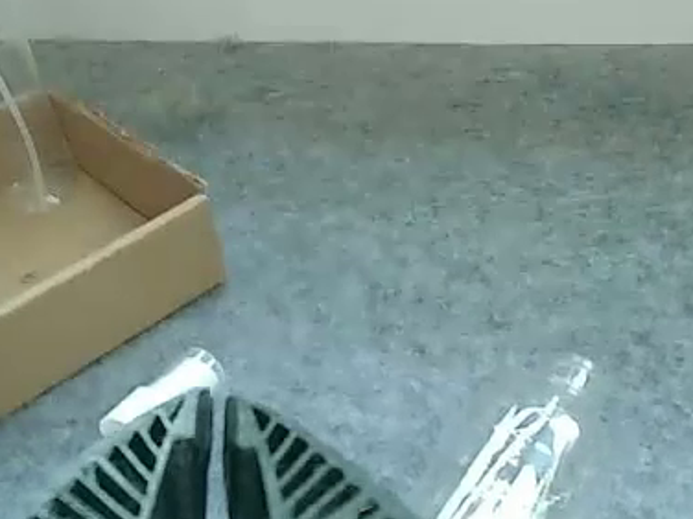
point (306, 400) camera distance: 27.4 cm
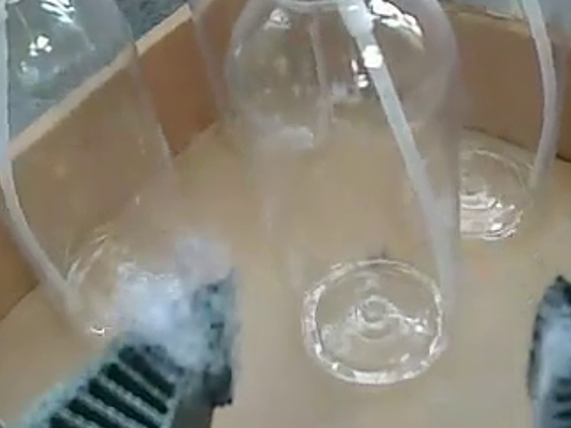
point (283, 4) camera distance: 12.5 cm
